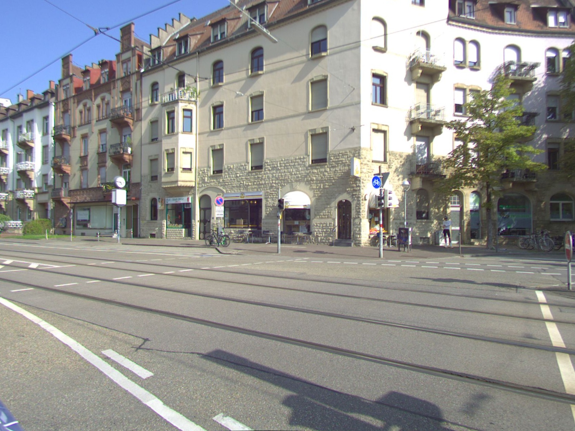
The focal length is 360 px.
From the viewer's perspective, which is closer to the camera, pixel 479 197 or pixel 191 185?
pixel 479 197

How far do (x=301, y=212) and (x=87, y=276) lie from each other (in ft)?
64.9

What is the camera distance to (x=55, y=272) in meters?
10.6

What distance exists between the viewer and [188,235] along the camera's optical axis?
30051mm

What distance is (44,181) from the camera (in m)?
42.9

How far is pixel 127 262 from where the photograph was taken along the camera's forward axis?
14.2 metres

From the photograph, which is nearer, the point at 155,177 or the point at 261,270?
the point at 261,270

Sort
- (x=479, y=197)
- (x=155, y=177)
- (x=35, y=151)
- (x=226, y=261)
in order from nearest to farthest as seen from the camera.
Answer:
(x=226, y=261) → (x=479, y=197) → (x=155, y=177) → (x=35, y=151)

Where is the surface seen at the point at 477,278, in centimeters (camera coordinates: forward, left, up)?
(985, -503, -164)

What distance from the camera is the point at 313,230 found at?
76.6ft

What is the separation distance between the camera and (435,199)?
24548 millimetres

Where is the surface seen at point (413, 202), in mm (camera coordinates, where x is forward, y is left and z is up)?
(23841, -8138, 831)

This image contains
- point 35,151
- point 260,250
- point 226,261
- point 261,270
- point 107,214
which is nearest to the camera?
point 261,270

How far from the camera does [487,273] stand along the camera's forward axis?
36.6 feet

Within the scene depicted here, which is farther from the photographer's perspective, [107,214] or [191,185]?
[107,214]

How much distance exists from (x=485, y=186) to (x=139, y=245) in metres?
23.4

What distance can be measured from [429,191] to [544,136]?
10185mm

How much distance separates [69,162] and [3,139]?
18888mm

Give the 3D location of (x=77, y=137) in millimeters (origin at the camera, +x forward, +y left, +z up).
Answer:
(38607, 23464, 8513)

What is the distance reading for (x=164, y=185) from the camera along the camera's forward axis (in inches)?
1154

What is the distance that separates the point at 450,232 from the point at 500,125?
672 cm

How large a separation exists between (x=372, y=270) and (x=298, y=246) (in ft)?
37.3

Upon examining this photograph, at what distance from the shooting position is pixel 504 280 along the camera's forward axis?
9.72 metres
